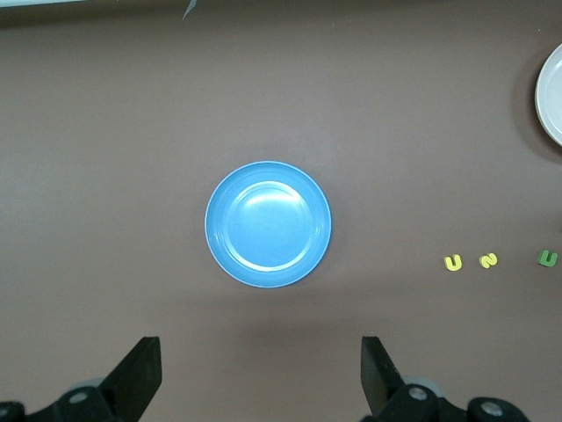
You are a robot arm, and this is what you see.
Viewed through the wrist-mounted camera, the blue plate at [268, 219] is displaced vertically from the gripper's boresight by 2 centimetres up.
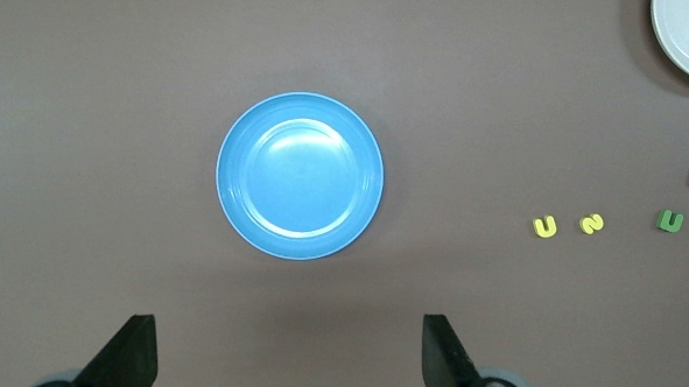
Viewed through the wrist-mounted camera, the blue plate at [299, 160] is displaced vertically from the gripper's boresight by 2 centimetres up.
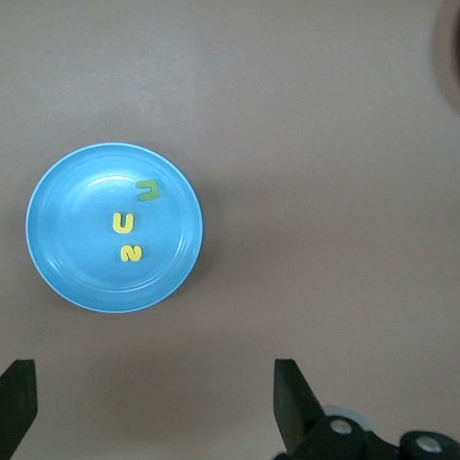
Viewed through the wrist-mounted camera, the small yellow arch-shaped foam letter at [127, 228] is displaced vertically from the gripper's boresight by 2 centimetres up.
